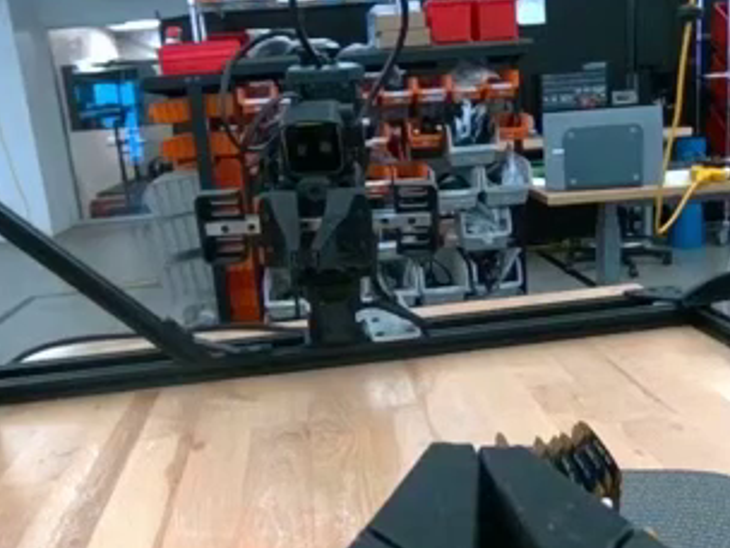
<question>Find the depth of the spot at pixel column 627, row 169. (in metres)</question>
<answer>2.19</answer>
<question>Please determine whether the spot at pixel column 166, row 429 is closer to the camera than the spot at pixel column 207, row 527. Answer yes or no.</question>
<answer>No.</answer>
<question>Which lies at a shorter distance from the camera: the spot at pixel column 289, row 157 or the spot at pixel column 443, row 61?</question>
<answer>spot at pixel column 289, row 157</answer>
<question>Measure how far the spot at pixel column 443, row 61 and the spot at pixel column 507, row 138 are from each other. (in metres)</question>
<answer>0.26</answer>
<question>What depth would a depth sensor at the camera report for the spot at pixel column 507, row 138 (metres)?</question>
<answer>2.10</answer>
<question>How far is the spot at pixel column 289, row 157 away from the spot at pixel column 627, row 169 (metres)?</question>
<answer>1.80</answer>
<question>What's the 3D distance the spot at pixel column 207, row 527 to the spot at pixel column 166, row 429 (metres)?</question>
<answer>0.17</answer>
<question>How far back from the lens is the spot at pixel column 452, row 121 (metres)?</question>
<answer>2.07</answer>
